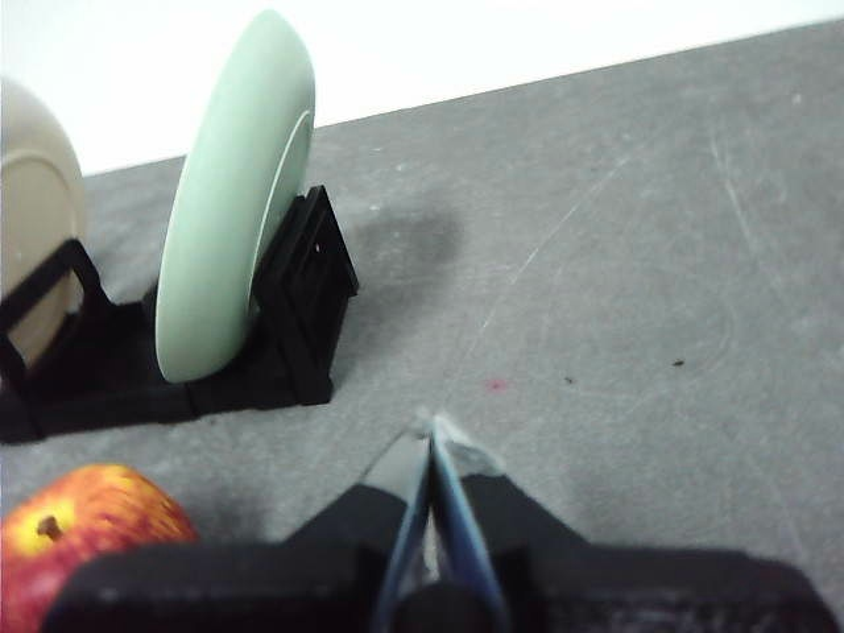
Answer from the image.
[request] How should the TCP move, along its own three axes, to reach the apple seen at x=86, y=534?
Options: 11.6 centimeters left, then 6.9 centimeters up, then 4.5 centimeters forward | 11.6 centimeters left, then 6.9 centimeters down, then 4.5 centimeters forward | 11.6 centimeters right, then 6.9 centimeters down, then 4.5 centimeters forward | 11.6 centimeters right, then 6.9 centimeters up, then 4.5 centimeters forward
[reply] 11.6 centimeters left, then 6.9 centimeters down, then 4.5 centimeters forward
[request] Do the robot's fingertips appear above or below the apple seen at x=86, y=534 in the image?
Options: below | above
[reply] above
